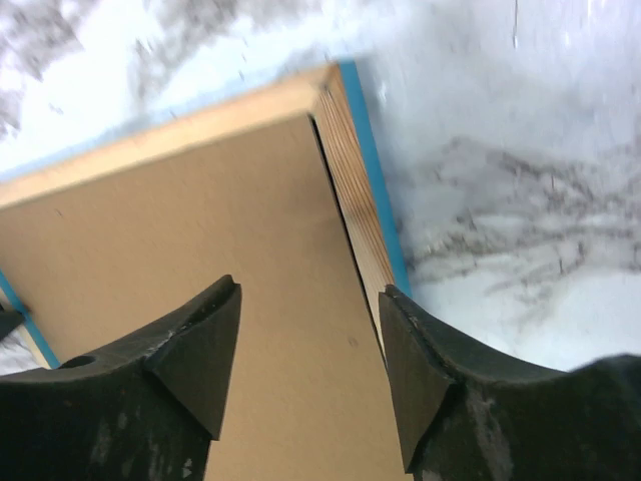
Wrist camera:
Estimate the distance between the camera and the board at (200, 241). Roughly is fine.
In camera coordinates, the board at (200, 241) has a depth of 21 cm.
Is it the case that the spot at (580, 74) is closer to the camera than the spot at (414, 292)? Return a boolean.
true
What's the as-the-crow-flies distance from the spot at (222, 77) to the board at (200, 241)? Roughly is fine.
The estimated distance from the board at (200, 241) to the spot at (222, 77) is 8 cm.
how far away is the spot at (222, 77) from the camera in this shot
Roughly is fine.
In this image, the depth of the spot at (222, 77) is roughly 19 cm.
